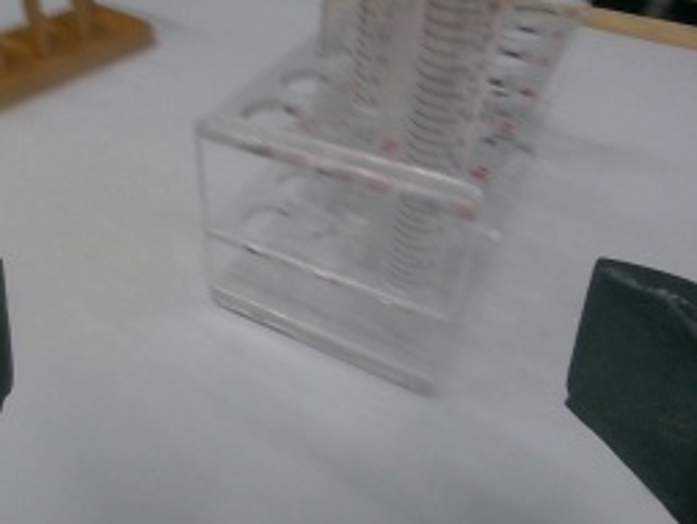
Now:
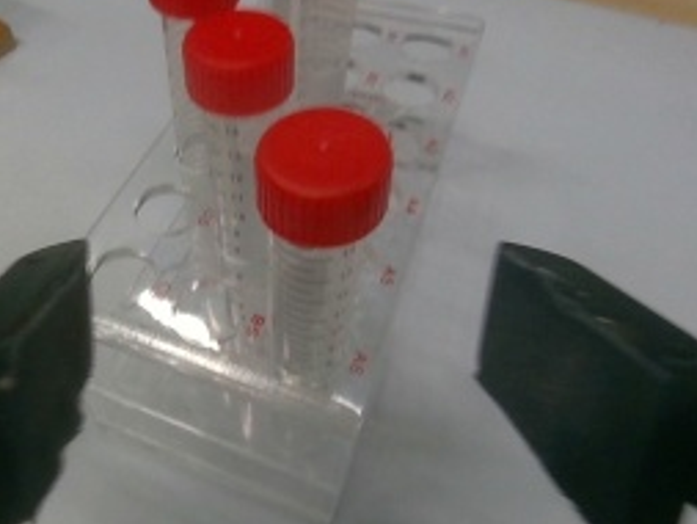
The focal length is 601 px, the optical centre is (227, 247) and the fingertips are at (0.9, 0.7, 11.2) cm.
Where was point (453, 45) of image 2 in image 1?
[559, 14]
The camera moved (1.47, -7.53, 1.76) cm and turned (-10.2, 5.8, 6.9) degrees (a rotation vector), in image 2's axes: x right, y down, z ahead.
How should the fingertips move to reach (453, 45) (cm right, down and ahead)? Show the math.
Same point in image 1: (559, 14)
Lens distortion: small
Without the rotation = (559, 14) rotated by (10.2, -5.8, -6.9) degrees = (473, -142)
Shift in y = -142 − 45 = -187 px
Pixels from centre = -142 − 247 = -389 px
Depth = (focal length × move down − pixels from centre × move ahead) ÷ shift = (601 × (-7.53) − (-389) × 1.76) ÷ (-187) = (-4525.53 − (-684.64)) ÷ (-187) = -3840.89 ÷ (-187) = 20.5 cm
Right of the camera = (x − centre x) × depth ÷ focal length = (453 − 227) × 20.5 ÷ 601 = 7.7 cm
Down from the camera = (y − centre y) × depth ÷ focal length = (45 − 247) × 20.5 ÷ 601 = -6.9 cm
From the fingertips = (right, down, depth) − fingertips = (7.7, -6.9, 20.5) − (0.9, 0.7, 11.2) = (6.8, -7.6, 9.3) cm
If I closed now, would that point be between the fingertips? no
